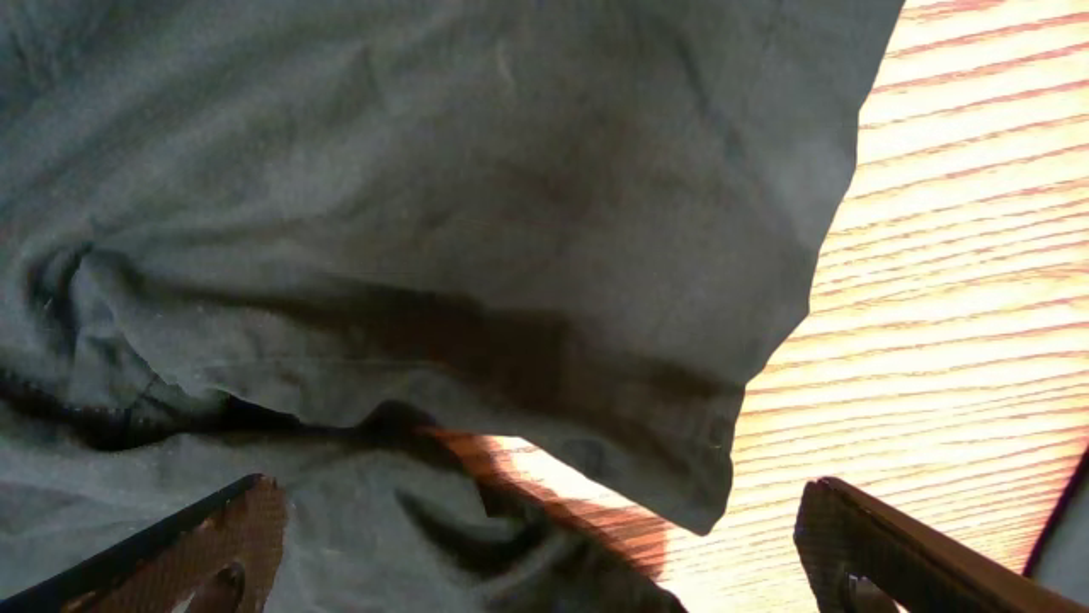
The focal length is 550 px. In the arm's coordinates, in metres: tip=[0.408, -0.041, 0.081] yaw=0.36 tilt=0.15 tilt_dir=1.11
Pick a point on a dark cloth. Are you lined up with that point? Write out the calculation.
Dark cloth: pixel (467, 210)
Where the gripper would land: (509, 321)
Offset right in the picture ≈ -0.012 m
Offset up in the picture ≈ 0.037 m
Picture right, in the arm's axes = (cos(yaw), sin(yaw)) = (cos(0.36), sin(0.36)) = (0.936, 0.352)
Picture up, in the arm's axes = (-sin(yaw), cos(yaw)) = (-0.352, 0.936)
Move = offset right × picture right + offset up × picture up = -0.012 × (0.936, 0.352) + 0.037 × (-0.352, 0.936) = (-0.024, 0.030) m
New position = tip + move = (0.408, -0.041) + (-0.024, 0.030) = (0.384, -0.011) m
Length of the move = √((-0.024)² + 0.030²) = 0.038 m
Lined up (within 0.02 m)? 0.038 ≥ 0.02, so no
